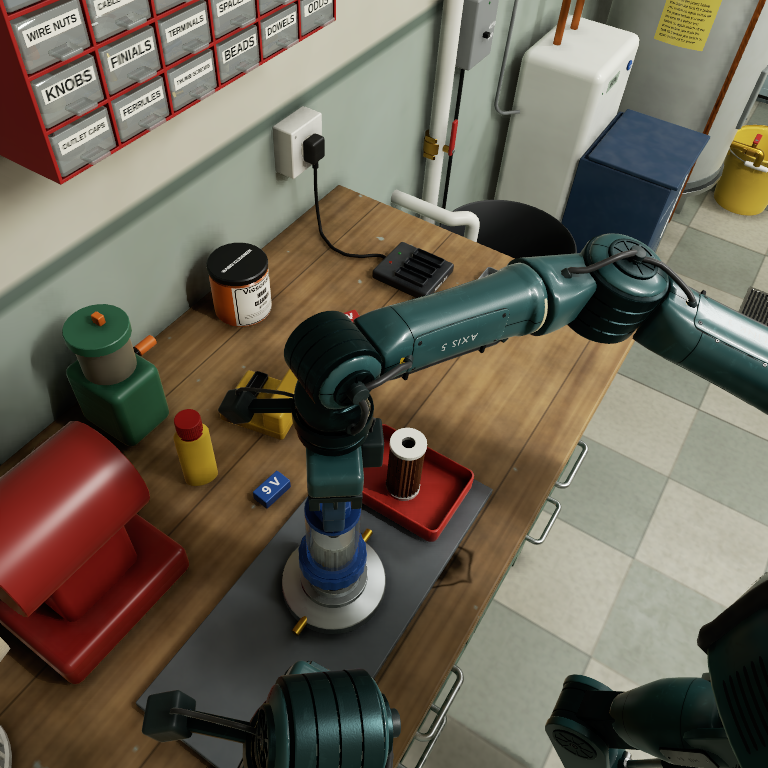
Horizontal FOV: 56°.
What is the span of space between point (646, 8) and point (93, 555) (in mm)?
2184

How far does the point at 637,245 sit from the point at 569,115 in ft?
4.623

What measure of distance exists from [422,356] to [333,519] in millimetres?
198

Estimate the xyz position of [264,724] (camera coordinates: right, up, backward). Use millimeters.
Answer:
(-65, -186, -394)

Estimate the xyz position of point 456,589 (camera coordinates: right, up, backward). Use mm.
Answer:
(89, -253, -888)

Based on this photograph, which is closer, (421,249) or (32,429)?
(32,429)

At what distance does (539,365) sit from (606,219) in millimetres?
1105

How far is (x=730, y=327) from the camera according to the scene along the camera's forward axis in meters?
0.667

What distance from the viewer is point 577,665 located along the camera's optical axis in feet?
5.627

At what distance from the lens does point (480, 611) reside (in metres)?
0.872

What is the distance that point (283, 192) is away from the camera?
1.272 metres

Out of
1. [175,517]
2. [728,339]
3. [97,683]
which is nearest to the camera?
[728,339]

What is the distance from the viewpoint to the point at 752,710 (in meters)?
0.550

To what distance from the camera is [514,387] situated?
110.6 centimetres

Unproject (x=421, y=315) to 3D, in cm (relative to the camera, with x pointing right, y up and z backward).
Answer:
(3.0, 5.5, -57.8)

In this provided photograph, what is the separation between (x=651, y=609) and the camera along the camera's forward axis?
5.959 feet

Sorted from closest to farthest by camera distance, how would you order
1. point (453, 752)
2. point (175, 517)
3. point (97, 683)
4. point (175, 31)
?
point (175, 31), point (97, 683), point (175, 517), point (453, 752)

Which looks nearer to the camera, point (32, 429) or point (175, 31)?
point (175, 31)

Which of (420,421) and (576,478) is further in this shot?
(576,478)

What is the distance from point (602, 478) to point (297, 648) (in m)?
1.442

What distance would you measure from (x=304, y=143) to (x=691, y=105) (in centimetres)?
160.4

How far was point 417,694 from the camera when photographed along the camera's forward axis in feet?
2.640

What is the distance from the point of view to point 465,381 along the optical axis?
110.8cm
